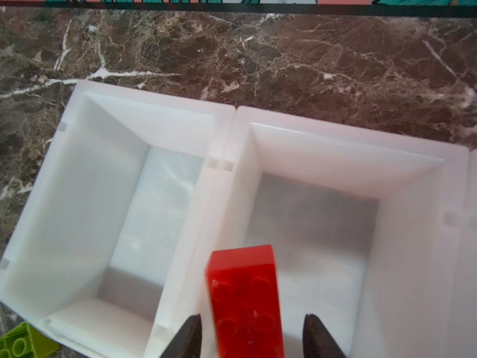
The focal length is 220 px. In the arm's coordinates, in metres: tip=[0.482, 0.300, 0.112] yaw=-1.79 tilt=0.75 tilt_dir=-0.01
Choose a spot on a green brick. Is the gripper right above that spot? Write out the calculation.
Green brick: at (22, 347)
Where the gripper would land: (248, 326)
Error right in the image: about -0.214 m
Error up in the image: about -0.039 m
Image right, in the arm's axes = (cos(yaw), sin(yaw)) = (cos(-1.79), sin(-1.79)) = (-0.217, -0.976)
Image up, in the arm's axes = (-sin(yaw), cos(yaw)) = (0.976, -0.217)
Move = error right * image right + error up * image up = -0.214 * (-0.217, -0.976) + (-0.039) * (0.976, -0.217) = (0.008, 0.217) m
New position = tip + move = (0.482, 0.300) + (0.008, 0.217) = (0.490, 0.517) m
Distance to move = sqrt(0.008^2 + 0.217^2) = 0.217 m
Lined up (within 0.02 m)? 0.217 >= 0.02, so no
